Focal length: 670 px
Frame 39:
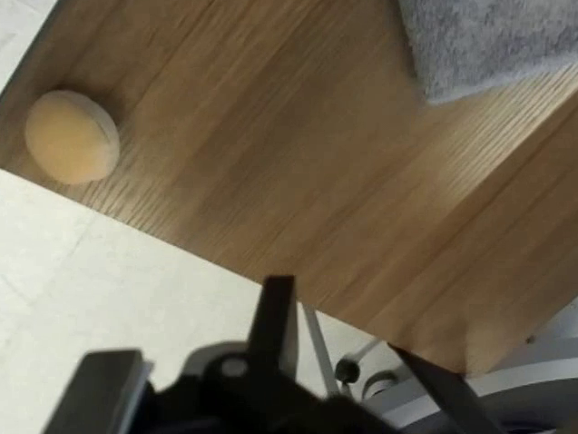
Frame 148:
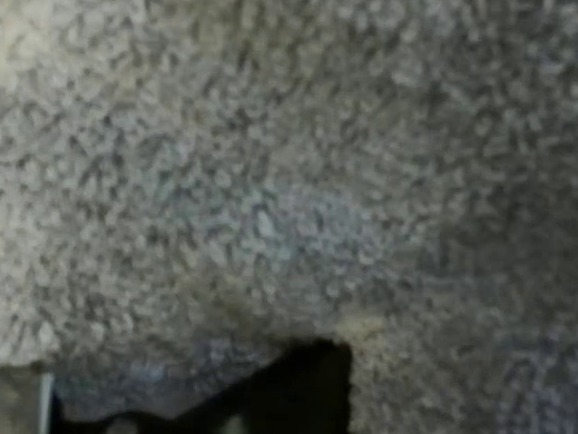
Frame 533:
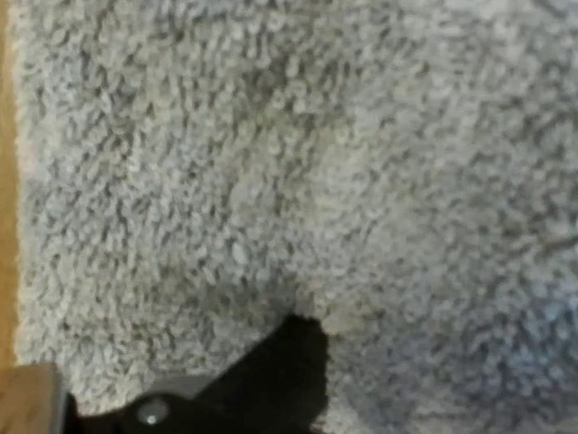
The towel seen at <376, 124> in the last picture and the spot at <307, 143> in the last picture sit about 0.015 m from each other.
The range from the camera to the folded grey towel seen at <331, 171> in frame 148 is 0.109 m.
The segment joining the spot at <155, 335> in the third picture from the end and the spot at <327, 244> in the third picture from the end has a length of 1.088 m.
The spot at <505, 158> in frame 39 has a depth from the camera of 0.444 m.
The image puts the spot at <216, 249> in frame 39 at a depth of 0.461 m.
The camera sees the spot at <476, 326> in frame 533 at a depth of 0.133 m.
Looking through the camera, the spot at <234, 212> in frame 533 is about 0.141 m away.
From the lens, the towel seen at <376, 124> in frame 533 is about 0.128 m away.
